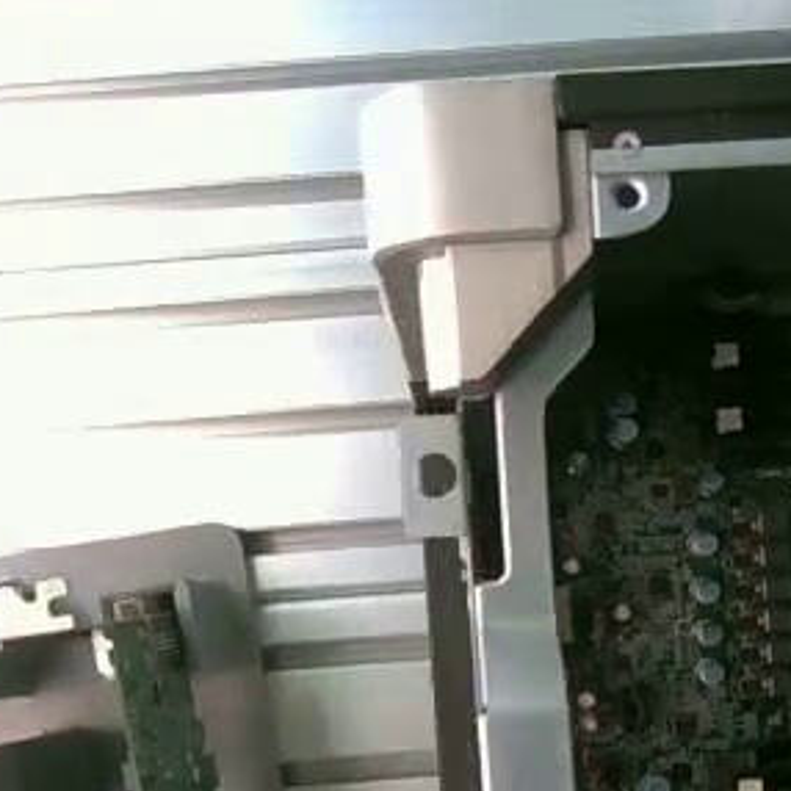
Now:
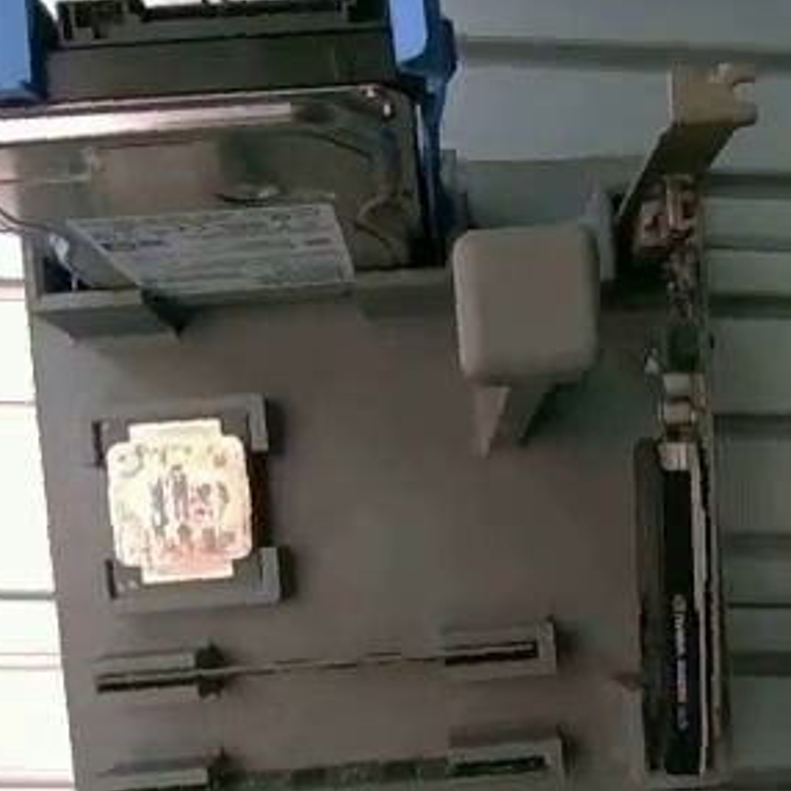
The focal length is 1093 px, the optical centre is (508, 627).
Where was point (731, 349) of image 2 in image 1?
[300, 700]
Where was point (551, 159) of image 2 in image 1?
[101, 539]
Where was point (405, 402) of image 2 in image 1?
out of view
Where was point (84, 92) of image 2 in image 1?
out of view
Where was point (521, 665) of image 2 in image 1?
out of view
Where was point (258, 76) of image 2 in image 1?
out of view
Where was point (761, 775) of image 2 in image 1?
out of view
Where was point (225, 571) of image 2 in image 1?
out of view
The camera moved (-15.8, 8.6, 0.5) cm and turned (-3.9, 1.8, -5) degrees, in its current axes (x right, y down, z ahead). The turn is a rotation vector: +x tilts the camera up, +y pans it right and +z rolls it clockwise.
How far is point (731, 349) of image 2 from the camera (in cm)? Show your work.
Same point in image 1: (300, 700)
Lens distortion: small
Corrected for the turn = (300, 700) rotated by (3.9, -1.8, 5) degrees = (262, 606)
Disparity in x = 262 - 731 = -469 px
Pixels from centre = 262 - 508 = -246 px
Depth = (focal length · move right - pixels from centre · move ahead) / disparity = (1093 · (-15.8) - (-246) · 0.5) / (-469) = (-17269.4 - (-123)) / (-469) = -17146.4 / (-469) = 36.6 cm
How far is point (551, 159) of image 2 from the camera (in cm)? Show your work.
Same point in image 1: (101, 539)
Lens distortion: small
Corrected for the turn = (101, 539) rotated by (3.9, -1.8, 5) degrees = (70, 425)
Disparity in x = 70 - 551 = -481 px
Pixels from centre = 70 - 508 = -438 px
Depth = (focal length · move right - pixels from centre · move ahead) / disparity = (1093 · (-15.8) - (-438) · 0.5) / (-481) = (-17269.4 - (-219)) / (-481) = -17050.4 / (-481) = 35.4 cm
